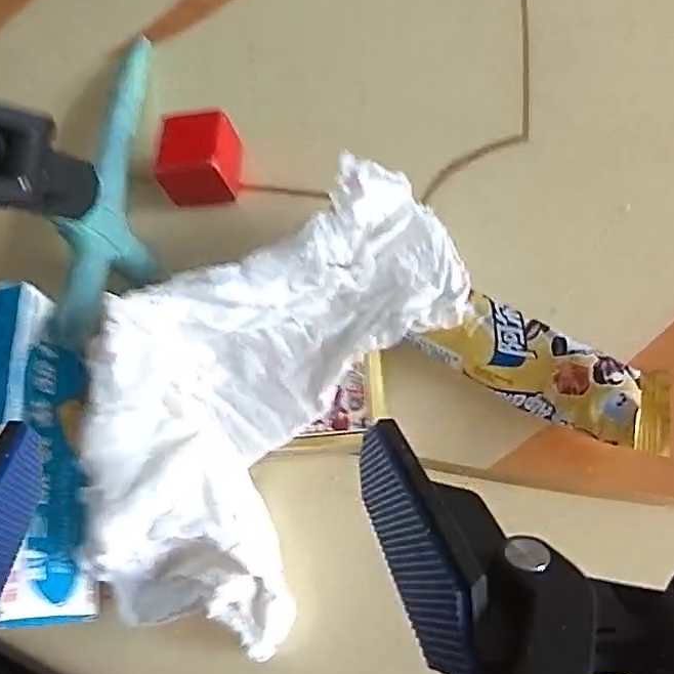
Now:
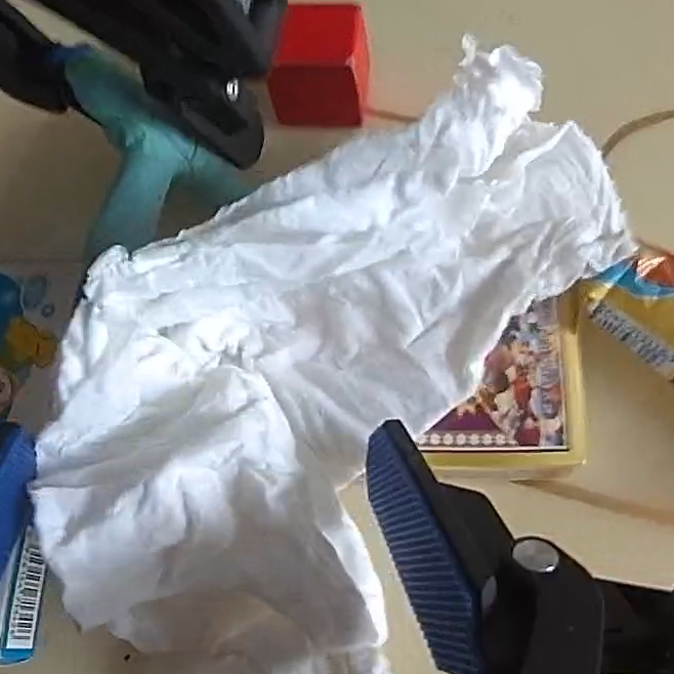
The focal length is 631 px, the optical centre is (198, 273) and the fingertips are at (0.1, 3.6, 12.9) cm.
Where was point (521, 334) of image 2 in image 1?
[353, 367]
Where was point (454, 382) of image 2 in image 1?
[312, 405]
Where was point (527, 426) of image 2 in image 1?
[338, 417]
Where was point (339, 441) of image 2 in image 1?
[244, 441]
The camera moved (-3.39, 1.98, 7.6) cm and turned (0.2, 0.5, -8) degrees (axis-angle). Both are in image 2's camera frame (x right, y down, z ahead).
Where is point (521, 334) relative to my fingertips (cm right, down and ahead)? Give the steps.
Match in image 1: (353, 367)
Lens distortion: too large to triangulate
Depth ≈ 13.0 cm
Right of the camera ≈ 7.4 cm
Down from the camera ≈ 1.4 cm
From the fingertips = (right, down, depth) − fingertips = (7.4, 1.4, 13.0) − (0.1, 3.6, 12.9) = (7.3, -2.2, 0.1) cm
Between the fingers? no
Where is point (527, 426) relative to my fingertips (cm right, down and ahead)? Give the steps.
Match in image 1: (338, 417)
Lens distortion: too large to triangulate
Depth ≈ 12.0 cm
Right of the camera ≈ 7.1 cm
Down from the camera ≈ 3.3 cm
From the fingertips = (right, down, depth) − fingertips = (7.1, 3.3, 12.0) − (0.1, 3.6, 12.9) = (7.0, -0.3, -0.9) cm
Between the fingers? no
